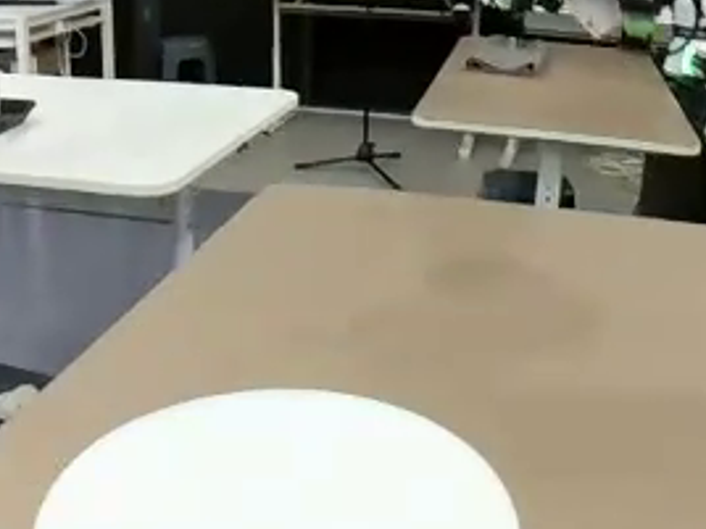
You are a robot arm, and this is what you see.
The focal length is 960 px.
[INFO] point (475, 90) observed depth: 216.0 cm
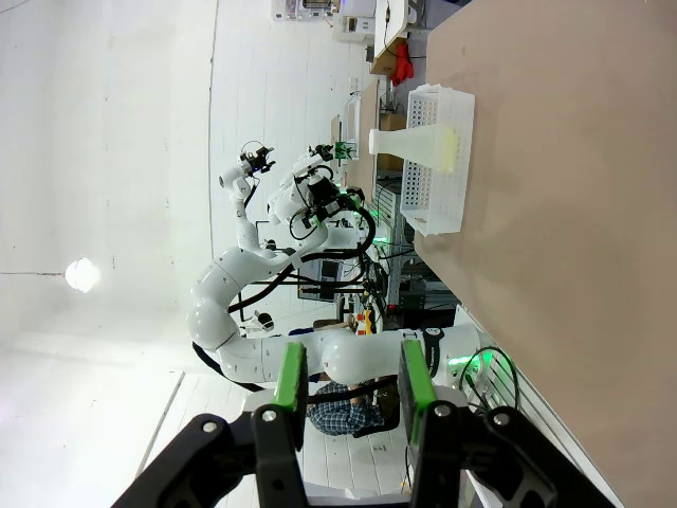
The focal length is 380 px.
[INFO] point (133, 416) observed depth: 312.5 cm
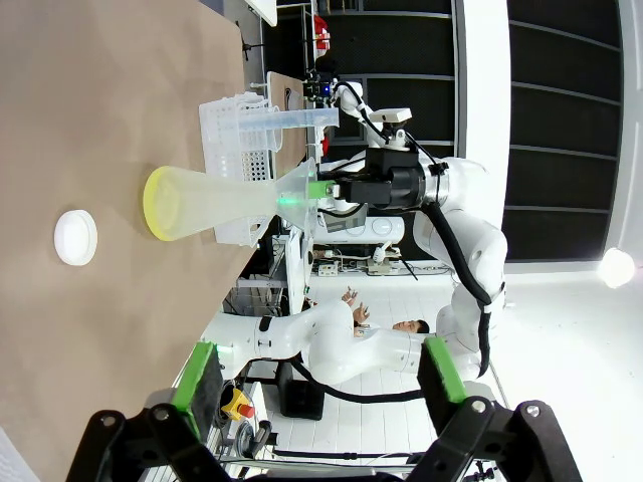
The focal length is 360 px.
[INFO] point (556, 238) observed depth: 474.7 cm
